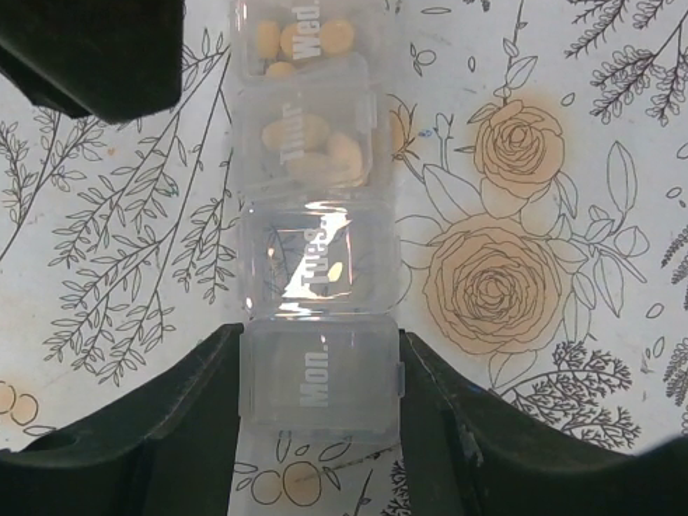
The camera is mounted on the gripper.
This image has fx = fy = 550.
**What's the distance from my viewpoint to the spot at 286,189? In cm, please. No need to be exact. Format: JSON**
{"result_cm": 16}

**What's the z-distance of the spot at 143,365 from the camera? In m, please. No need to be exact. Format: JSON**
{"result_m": 0.16}

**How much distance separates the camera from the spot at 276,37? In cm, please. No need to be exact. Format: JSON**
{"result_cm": 16}

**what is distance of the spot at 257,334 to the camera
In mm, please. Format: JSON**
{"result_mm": 155}

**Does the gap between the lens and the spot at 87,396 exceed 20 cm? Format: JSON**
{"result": false}

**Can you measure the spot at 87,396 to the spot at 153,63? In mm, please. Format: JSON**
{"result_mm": 119}

